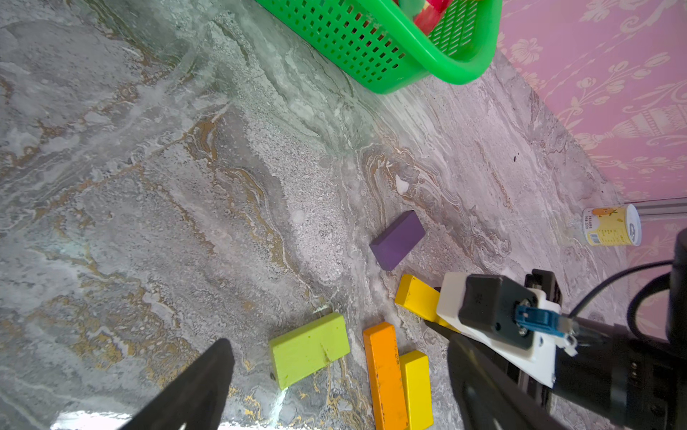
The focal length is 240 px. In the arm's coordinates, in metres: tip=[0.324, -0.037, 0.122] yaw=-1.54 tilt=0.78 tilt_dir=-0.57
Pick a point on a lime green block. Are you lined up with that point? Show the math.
Lime green block: at (304, 350)
Going straight down, the gripper lands at: (272, 299)
Gap right in the image: about 0.021 m
Gap up in the image: about -0.034 m
Image right, in the arm's axes = (cos(yaw), sin(yaw)) = (cos(-1.54), sin(-1.54)) = (0.031, -1.000)
Image up, in the arm's axes = (-sin(yaw), cos(yaw)) = (1.000, 0.031)
Move = gap right * image right + gap up * image up = 0.021 * (0.031, -1.000) + (-0.034) * (1.000, 0.031) = (-0.033, -0.022) m
Target = tip + move = (0.324, -0.037) + (-0.033, -0.022) = (0.291, -0.059) m
Distance to move = sqrt((-0.033)^2 + (-0.022)^2) = 0.040 m
Lined up (within 0.02 m)? 0.040 >= 0.02, so no
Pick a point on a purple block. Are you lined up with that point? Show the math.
Purple block: at (404, 233)
Going straight down, the gripper lands at: (272, 299)
Gap right in the image: about 0.127 m
Gap up in the image: about 0.051 m
Image right, in the arm's axes = (cos(yaw), sin(yaw)) = (cos(-1.54), sin(-1.54)) = (0.031, -1.000)
Image up, in the arm's axes = (-sin(yaw), cos(yaw)) = (1.000, 0.031)
Move = gap right * image right + gap up * image up = 0.127 * (0.031, -1.000) + 0.051 * (1.000, 0.031) = (0.055, -0.125) m
Target = tip + move = (0.324, -0.037) + (0.055, -0.125) = (0.379, -0.162) m
Distance to move = sqrt(0.055^2 + (-0.125)^2) = 0.137 m
Lined up (within 0.02 m)? 0.137 >= 0.02, so no
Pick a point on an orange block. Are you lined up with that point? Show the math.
Orange block: at (390, 409)
Going straight down, the gripper lands at: (272, 299)
Gap right in the image: about 0.103 m
Gap up in the image: about -0.094 m
Image right, in the arm's axes = (cos(yaw), sin(yaw)) = (cos(-1.54), sin(-1.54)) = (0.031, -1.000)
Image up, in the arm's axes = (-sin(yaw), cos(yaw)) = (1.000, 0.031)
Move = gap right * image right + gap up * image up = 0.103 * (0.031, -1.000) + (-0.094) * (1.000, 0.031) = (-0.091, -0.106) m
Target = tip + move = (0.324, -0.037) + (-0.091, -0.106) = (0.233, -0.143) m
Distance to move = sqrt((-0.091)^2 + (-0.106)^2) = 0.140 m
Lined up (within 0.02 m)? 0.140 >= 0.02, so no
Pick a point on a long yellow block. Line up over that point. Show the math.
Long yellow block: at (413, 360)
Going straight down, the gripper lands at: (272, 299)
Gap right in the image: about 0.133 m
Gap up in the image: about -0.062 m
Image right, in the arm's axes = (cos(yaw), sin(yaw)) = (cos(-1.54), sin(-1.54)) = (0.031, -1.000)
Image up, in the arm's axes = (-sin(yaw), cos(yaw)) = (1.000, 0.031)
Move = gap right * image right + gap up * image up = 0.133 * (0.031, -1.000) + (-0.062) * (1.000, 0.031) = (-0.058, -0.135) m
Target = tip + move = (0.324, -0.037) + (-0.058, -0.135) = (0.266, -0.172) m
Distance to move = sqrt((-0.058)^2 + (-0.135)^2) = 0.147 m
Lined up before the move (within 0.02 m)? 0.147 >= 0.02, so no
